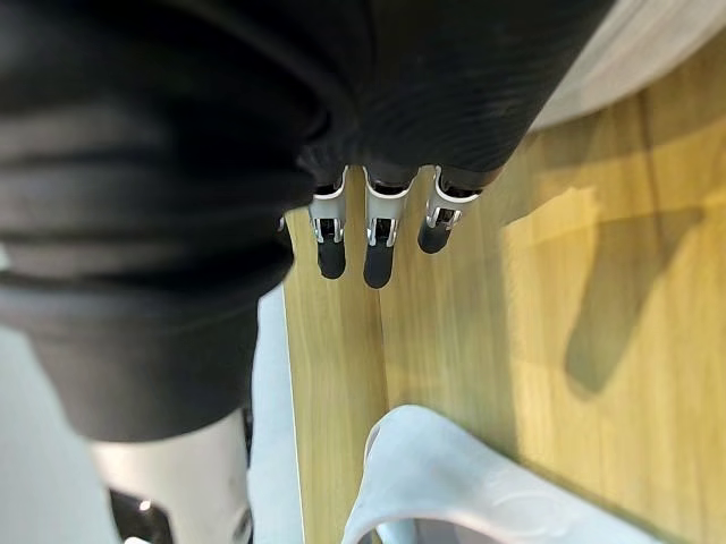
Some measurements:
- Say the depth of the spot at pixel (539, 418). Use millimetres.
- approximately 141 millimetres
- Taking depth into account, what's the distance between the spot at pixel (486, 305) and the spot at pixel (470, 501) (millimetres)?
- approximately 85 millimetres
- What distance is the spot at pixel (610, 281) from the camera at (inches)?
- approximately 4.2 inches
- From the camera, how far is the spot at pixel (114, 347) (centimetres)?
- approximately 4.6 centimetres
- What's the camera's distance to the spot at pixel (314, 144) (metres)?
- approximately 0.061 metres
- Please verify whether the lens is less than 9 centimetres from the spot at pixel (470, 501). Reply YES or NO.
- NO
